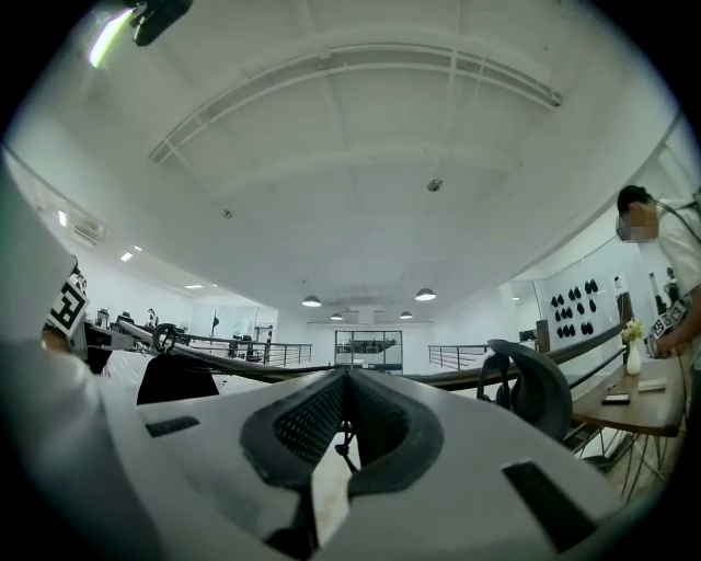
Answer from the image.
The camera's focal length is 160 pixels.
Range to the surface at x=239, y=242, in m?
Its depth is about 3.07 m.
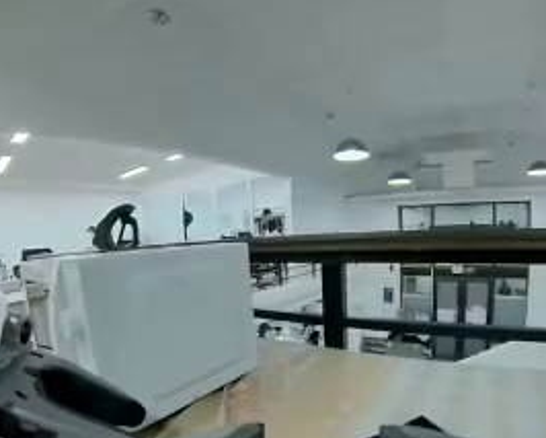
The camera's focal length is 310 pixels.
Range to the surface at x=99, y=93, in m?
Its depth is about 2.94 m.
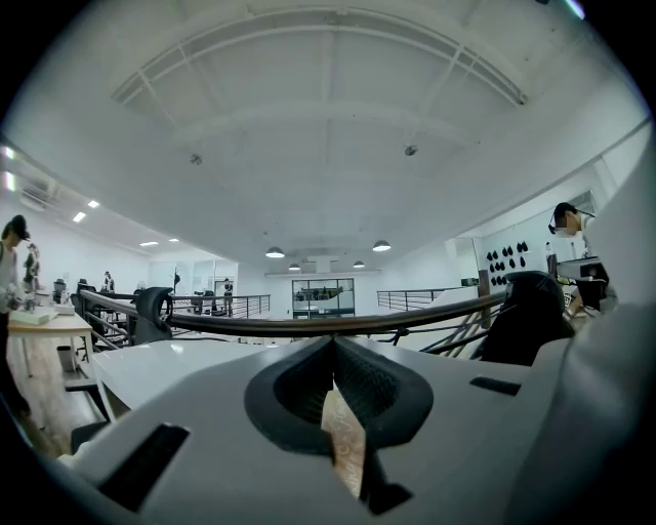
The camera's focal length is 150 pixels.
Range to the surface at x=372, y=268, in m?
Its depth is about 7.14 m.
